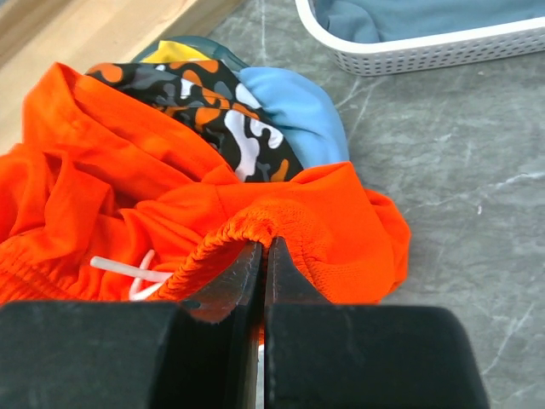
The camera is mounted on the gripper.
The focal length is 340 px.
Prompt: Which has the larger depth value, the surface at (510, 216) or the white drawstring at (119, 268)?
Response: The surface at (510, 216)

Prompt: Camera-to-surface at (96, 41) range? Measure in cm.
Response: ~48.6 centimetres

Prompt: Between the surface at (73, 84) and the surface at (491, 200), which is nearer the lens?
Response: The surface at (73, 84)

